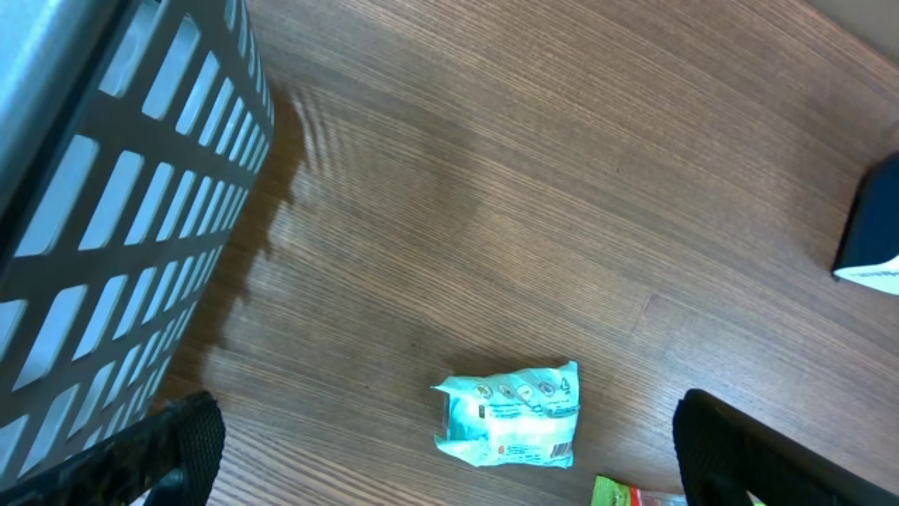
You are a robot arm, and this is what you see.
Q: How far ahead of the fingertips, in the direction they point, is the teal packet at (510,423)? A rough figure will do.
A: 6 in.
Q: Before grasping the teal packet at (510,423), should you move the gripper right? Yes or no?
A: Yes.
